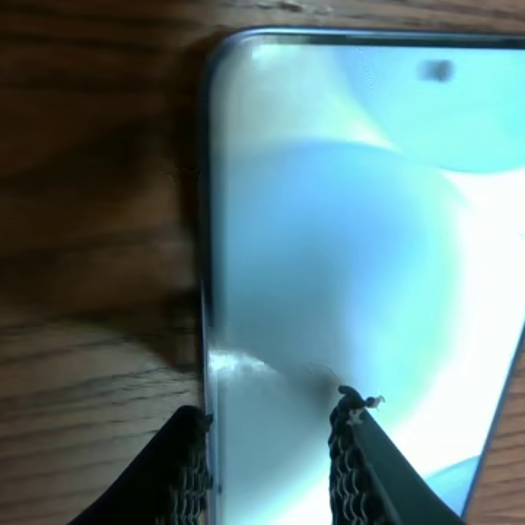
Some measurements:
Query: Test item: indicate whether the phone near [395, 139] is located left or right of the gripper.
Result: right
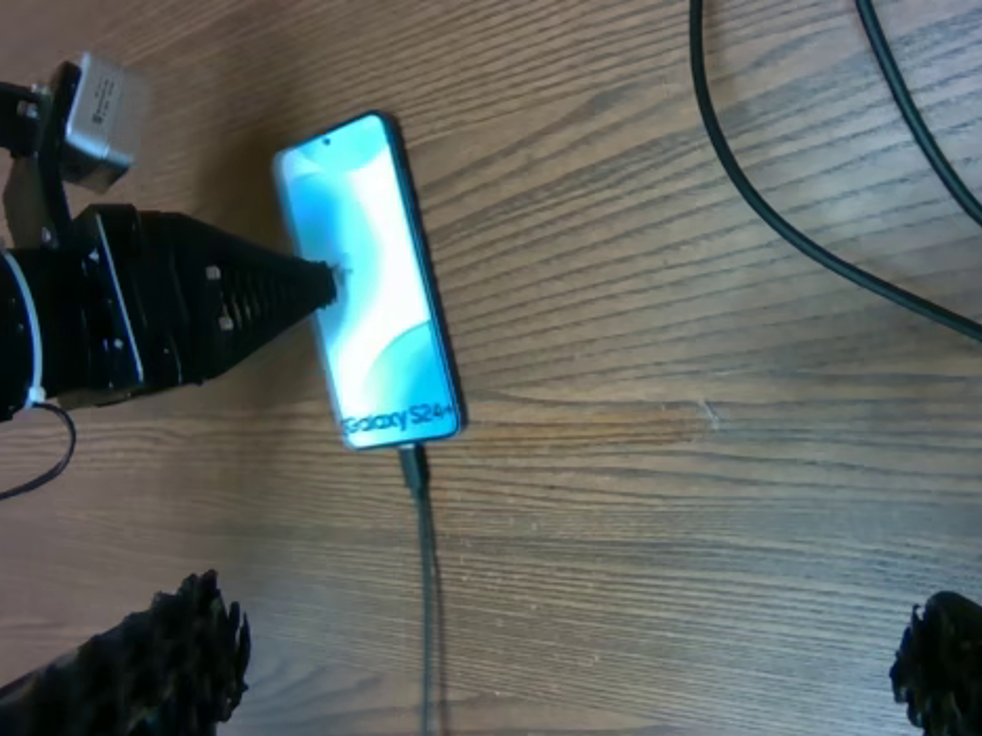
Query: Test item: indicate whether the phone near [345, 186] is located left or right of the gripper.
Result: left
